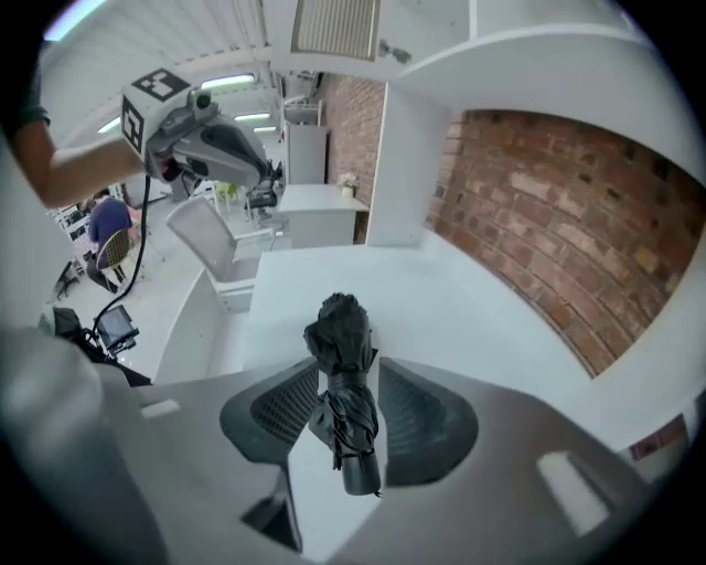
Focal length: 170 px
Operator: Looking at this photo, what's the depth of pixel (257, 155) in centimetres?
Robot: 15.1
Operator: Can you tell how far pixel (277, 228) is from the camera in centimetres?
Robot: 263.7
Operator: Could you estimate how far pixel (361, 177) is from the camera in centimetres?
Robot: 124.1
